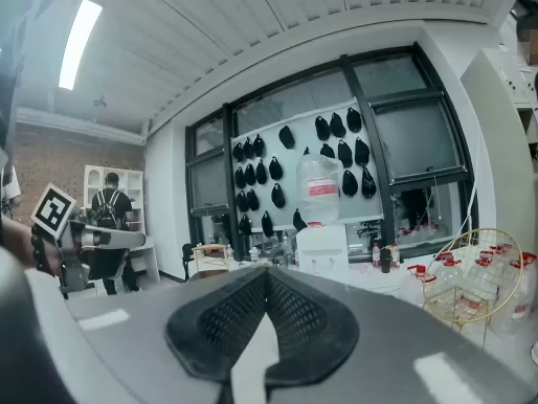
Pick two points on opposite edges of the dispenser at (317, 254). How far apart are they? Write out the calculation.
Real size ≈ 30.6 cm
Edge pixels: (296, 254), (348, 254)
Size in pixels = 348 - 296 = 52 px
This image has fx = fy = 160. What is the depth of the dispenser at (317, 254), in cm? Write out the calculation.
Distance = focal length × real size / size in pixels = 160 × 30.6 / 52 = 94.2 cm
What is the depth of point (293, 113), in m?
1.705
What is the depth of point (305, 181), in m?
0.972
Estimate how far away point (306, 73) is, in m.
1.579
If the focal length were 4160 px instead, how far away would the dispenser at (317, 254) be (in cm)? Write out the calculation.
Distance = focal length × real size / size in pixels = 4160 × 30.6 / 52 = 2448.0 cm
